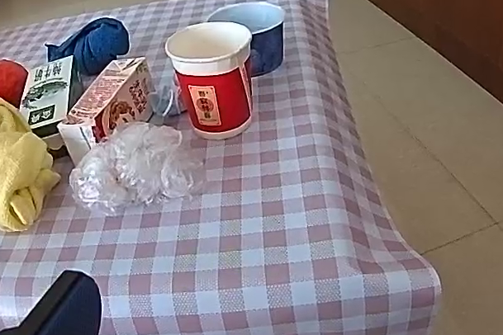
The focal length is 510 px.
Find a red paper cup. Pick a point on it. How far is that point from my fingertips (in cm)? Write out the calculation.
Where the fingertips would meet: pixel (314, 268), depth ≈ 12.9 cm
Red paper cup: pixel (206, 54), depth ≈ 40.5 cm
Forward = object depth - fingertip depth = 40.5 - 12.9 = 27.6 cm
Right of the fingertips ≈ -8.6 cm
Down from the fingertips ≈ -9.7 cm
Distance = sqrt(forward^2 + right^2 + down^2) = sqrt(27.6^2 + (-8.6)^2 + (-9.7)^2) = 30.5 cm
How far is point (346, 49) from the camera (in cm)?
154.9
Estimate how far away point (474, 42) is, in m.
1.29
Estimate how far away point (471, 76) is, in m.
1.35
